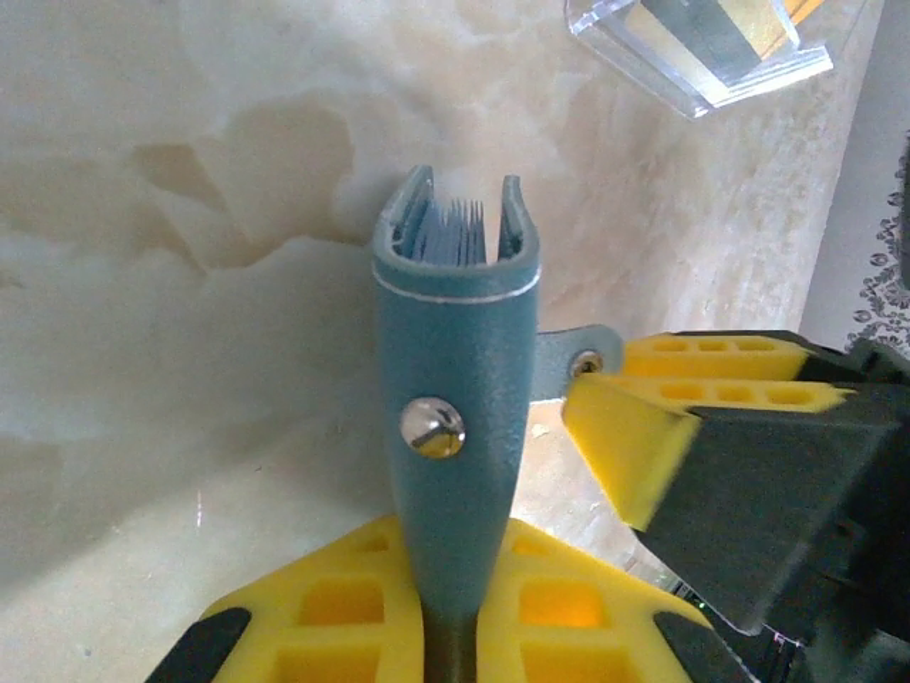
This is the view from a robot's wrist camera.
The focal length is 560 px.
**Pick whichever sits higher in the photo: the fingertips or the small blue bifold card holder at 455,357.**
the small blue bifold card holder at 455,357

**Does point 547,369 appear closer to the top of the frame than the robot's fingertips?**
yes

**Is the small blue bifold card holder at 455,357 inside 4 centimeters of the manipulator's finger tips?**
no

